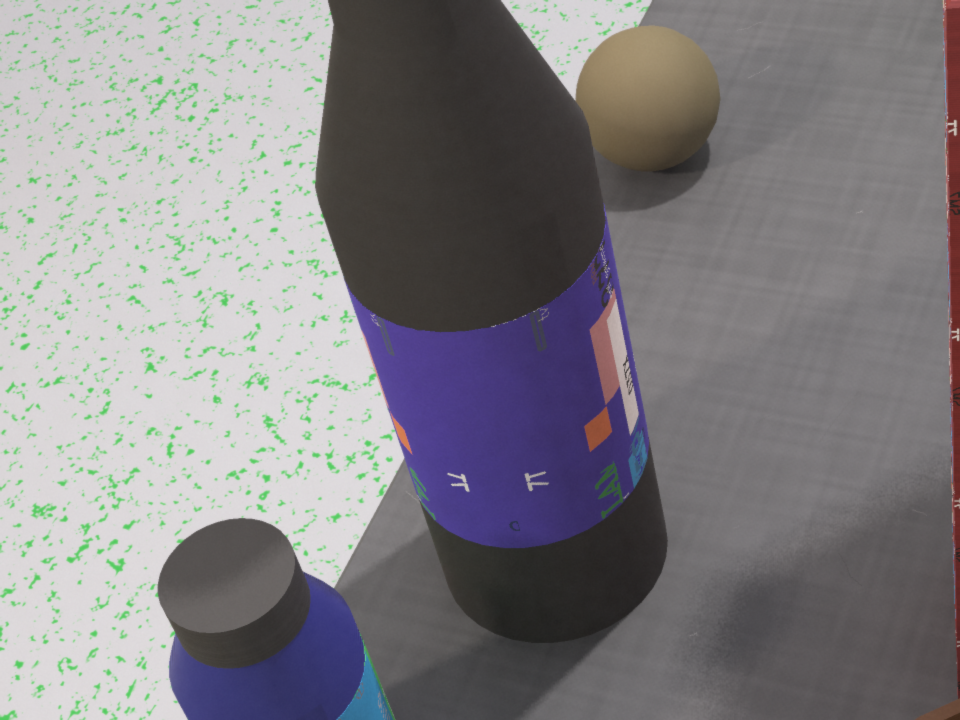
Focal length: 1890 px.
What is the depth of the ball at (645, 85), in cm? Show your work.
Actual size: about 4.4 cm
Endpoints: (624, 30), (675, 165)
Size in the image = sqrt((675 - 624)^2 + (165 - 30)^2) = 144 px
Depth = focal length * actual size / size in the image = 1890 * 4.4 / 144 = 57.8 cm
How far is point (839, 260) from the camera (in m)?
0.555
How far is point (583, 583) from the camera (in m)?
0.465
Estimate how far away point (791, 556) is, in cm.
48.5
